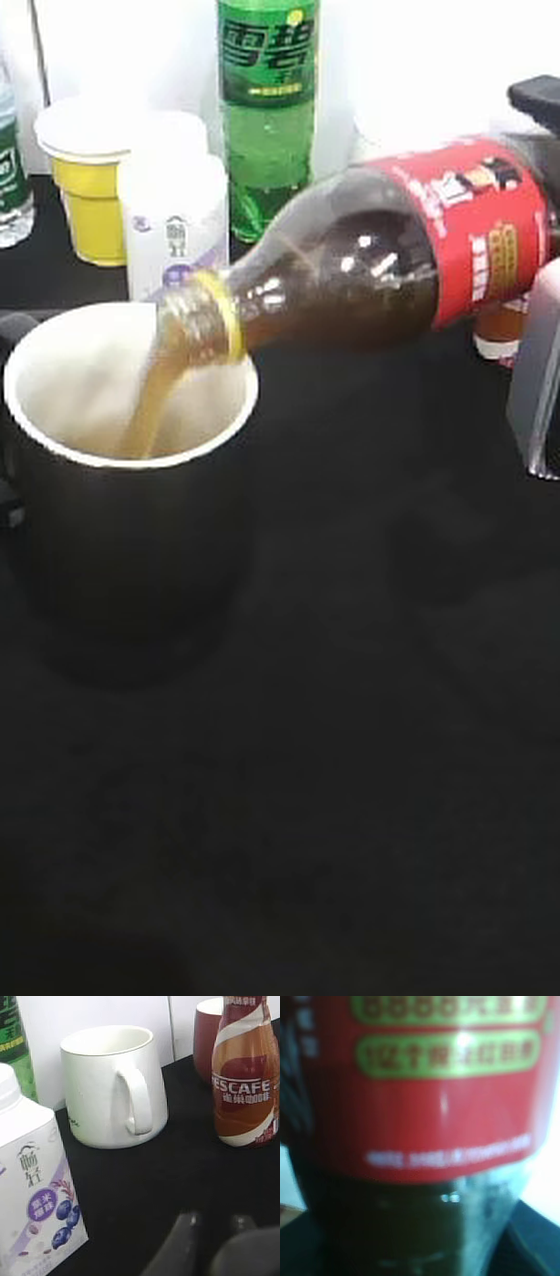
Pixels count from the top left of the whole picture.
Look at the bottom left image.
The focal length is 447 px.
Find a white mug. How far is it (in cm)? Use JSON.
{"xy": [108, 1083], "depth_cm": 37.0}
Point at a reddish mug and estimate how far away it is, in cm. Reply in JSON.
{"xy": [206, 1032], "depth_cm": 48.3}
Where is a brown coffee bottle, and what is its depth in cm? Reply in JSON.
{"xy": [246, 1059], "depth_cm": 35.0}
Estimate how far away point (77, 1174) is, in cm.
35.8
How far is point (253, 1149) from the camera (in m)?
0.374
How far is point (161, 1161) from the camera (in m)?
0.366
